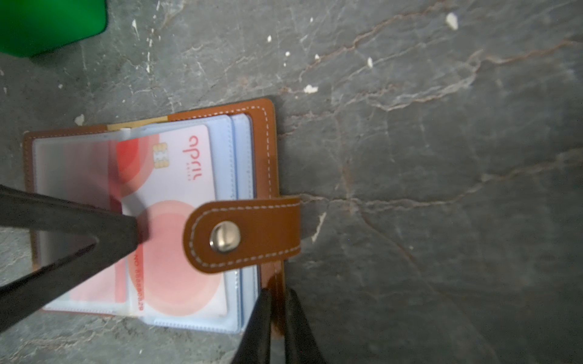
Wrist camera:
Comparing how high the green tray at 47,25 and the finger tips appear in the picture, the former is higher.
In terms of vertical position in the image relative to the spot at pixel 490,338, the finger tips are further up.
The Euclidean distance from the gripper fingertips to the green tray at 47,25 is 183 millimetres.
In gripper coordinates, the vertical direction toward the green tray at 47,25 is up.
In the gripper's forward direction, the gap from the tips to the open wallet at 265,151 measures 27 millimetres.
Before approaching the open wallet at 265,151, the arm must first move 5 millimetres to the left and 58 millimetres up.
